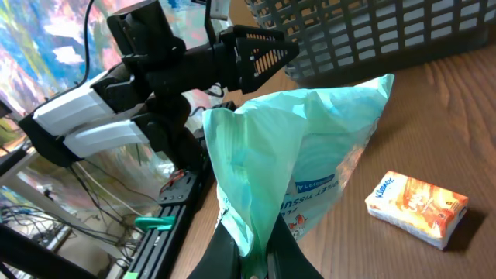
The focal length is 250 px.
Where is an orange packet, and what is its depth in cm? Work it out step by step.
Position in the image: (422, 208)
Endpoints: (403, 229), (426, 183)
Apparent size = √((426 − 403)² + (229 − 183)²) = 51 px
True size ≈ 5.3 cm
Distance from the camera = focal length × true size ÷ apparent size = 250 × 5.3 ÷ 51 = 26.0 cm
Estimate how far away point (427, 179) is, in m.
0.29
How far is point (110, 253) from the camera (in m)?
1.93
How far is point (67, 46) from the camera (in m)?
1.12
